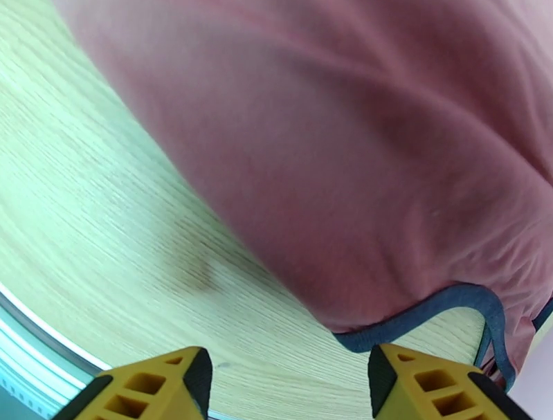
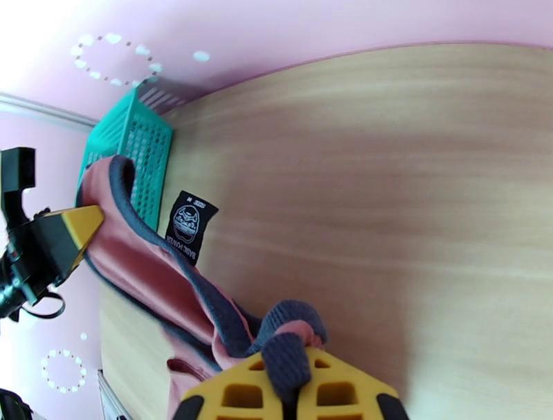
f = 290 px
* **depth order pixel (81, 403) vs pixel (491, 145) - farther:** Pixel (81, 403)
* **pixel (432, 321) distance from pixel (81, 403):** 1.032 metres
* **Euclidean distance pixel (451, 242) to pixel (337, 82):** 0.186 metres
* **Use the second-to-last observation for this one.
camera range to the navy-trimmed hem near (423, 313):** 0.136 metres
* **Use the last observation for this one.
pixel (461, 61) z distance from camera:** 0.187 metres
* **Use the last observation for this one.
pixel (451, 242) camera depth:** 0.182 metres
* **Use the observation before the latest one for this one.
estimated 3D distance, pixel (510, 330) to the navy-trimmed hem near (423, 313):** 0.126 metres
